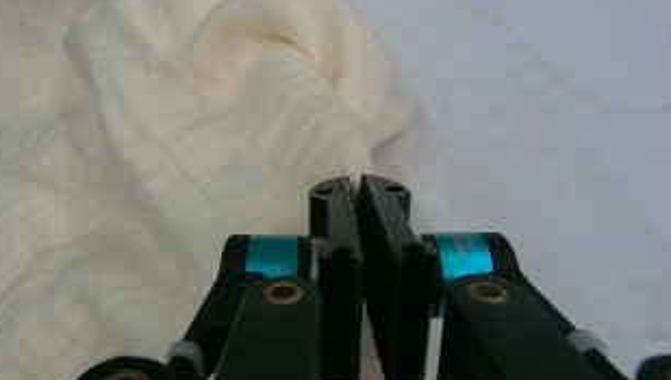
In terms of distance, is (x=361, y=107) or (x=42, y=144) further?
(x=42, y=144)

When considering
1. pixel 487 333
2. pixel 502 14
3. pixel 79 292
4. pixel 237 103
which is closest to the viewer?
pixel 487 333

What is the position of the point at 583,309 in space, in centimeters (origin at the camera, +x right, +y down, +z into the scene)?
(7.2, 3.5, 14.1)

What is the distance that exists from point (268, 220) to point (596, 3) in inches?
6.25

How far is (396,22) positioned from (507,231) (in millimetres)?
105

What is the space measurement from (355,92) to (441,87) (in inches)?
1.46

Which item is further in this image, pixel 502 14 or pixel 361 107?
pixel 502 14

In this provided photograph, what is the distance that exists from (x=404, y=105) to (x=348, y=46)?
3.0cm

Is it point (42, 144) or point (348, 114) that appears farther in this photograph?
point (42, 144)

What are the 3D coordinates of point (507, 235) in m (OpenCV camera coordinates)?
(0.055, 0.015, 0.155)

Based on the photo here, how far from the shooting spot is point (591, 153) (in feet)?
0.543

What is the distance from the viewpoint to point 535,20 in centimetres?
19.8

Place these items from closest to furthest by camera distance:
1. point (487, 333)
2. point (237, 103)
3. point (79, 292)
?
point (487, 333)
point (79, 292)
point (237, 103)

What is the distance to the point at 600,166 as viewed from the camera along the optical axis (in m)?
0.163

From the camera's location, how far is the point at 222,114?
0.182m

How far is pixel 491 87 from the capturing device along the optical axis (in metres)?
0.185

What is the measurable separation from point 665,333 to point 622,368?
1.6 cm

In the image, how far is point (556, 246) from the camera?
15.2 cm

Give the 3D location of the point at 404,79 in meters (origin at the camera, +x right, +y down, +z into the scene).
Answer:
(0.027, -0.043, 0.189)

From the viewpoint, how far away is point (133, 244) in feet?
0.547

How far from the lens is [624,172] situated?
0.528 feet

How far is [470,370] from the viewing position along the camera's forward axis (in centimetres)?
6.5

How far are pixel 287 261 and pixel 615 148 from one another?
133mm
